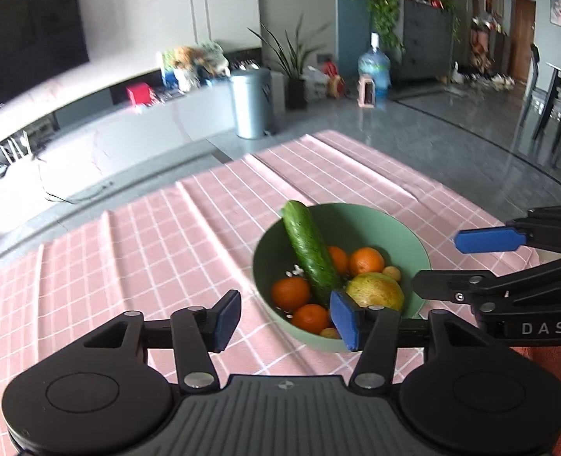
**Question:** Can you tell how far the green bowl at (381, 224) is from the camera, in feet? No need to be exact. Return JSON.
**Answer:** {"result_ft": 1}

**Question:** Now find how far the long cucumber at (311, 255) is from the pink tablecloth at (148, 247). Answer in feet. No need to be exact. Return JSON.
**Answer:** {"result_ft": 1}

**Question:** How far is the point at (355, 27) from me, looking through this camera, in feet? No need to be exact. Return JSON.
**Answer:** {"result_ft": 7}

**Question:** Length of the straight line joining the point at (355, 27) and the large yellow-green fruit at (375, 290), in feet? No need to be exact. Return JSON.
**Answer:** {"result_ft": 9}

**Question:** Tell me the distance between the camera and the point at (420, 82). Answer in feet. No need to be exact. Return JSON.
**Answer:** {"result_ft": 9}

